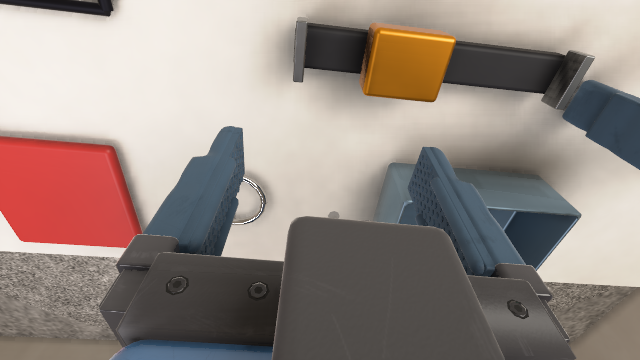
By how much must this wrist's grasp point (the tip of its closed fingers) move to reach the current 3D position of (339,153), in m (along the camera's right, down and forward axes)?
(0.010, -0.010, 0.076)

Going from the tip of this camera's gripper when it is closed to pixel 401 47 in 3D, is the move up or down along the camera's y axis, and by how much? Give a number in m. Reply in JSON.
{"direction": "up", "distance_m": 0.058}

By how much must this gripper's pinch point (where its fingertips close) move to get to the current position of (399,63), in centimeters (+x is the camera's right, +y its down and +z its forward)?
(3.7, -5.2, 0.1)

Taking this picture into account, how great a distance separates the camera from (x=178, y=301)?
63 mm

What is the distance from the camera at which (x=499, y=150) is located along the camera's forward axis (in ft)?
0.769

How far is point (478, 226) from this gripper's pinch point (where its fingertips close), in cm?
7.8

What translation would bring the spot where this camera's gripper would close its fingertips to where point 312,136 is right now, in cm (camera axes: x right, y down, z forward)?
(-1.1, -2.2, 6.7)

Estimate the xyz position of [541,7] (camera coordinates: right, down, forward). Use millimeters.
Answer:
(133, -103, 178)

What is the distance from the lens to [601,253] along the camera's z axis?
308mm

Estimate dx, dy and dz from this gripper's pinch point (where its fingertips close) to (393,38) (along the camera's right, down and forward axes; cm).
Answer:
(3.2, -6.2, -0.6)

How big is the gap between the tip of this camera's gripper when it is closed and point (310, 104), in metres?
0.069

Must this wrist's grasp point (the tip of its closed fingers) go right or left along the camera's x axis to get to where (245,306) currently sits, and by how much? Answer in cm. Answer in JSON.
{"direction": "left", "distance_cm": 2.2}

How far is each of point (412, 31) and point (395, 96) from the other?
34mm

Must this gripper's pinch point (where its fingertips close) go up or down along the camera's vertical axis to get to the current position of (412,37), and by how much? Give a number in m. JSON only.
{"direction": "up", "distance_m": 0.062}

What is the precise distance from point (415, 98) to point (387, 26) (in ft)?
0.137

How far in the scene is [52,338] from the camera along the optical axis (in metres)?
1.817

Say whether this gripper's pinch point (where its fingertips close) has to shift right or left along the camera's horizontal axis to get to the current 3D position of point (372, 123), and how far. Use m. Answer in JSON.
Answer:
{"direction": "right", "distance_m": 0.033}

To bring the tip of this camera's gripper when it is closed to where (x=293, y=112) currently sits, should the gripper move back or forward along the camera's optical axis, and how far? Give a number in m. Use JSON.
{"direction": "forward", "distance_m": 0.055}

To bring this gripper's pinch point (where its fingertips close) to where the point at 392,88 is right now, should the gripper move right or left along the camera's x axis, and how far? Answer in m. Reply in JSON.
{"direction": "right", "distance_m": 0.035}

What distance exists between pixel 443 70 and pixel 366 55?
43 millimetres
